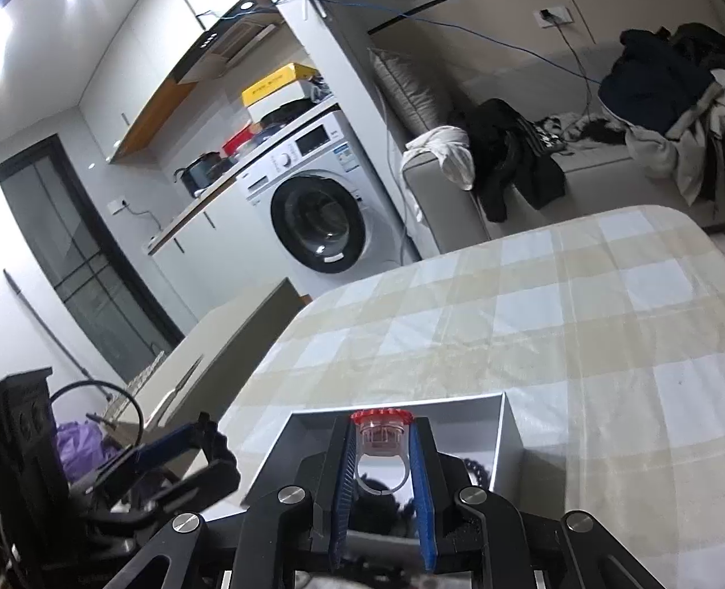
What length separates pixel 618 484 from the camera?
14.9 centimetres

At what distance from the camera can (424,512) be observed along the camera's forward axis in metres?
0.07

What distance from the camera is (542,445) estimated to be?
208mm

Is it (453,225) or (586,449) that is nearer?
(586,449)

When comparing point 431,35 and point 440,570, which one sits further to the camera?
point 431,35

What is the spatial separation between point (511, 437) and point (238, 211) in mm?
1808

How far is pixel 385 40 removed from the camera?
145.8cm

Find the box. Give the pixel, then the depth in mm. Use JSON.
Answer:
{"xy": [510, 434], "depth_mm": 184}

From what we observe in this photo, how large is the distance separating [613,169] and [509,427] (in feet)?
3.33

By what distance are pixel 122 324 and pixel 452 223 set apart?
2161mm

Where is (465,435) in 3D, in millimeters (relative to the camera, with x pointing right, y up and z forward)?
(71, -98, 223)

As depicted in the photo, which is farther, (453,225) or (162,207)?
(162,207)

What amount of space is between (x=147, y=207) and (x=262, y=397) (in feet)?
8.02

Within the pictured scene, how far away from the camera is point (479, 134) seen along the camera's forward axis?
3.672 ft

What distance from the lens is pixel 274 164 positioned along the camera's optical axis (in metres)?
1.43

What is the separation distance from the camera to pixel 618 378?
0.697 feet

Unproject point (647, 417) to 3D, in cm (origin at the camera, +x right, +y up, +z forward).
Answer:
(19.6, -7.8, 17.2)

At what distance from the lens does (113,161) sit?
6.608ft
